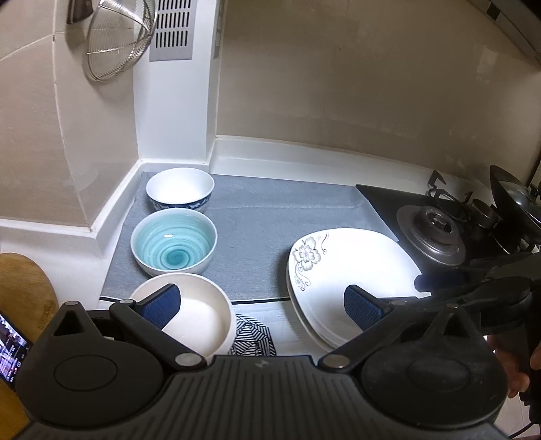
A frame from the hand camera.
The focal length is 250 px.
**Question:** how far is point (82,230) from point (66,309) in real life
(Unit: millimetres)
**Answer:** Approximately 306mm

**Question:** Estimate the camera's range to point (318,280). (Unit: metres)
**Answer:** Approximately 0.354m

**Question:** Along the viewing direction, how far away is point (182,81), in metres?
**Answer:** Approximately 0.389m

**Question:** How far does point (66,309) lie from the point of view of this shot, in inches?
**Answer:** Approximately 3.0in

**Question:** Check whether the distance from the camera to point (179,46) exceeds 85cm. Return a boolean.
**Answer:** False

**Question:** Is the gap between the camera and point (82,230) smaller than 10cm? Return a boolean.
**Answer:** False

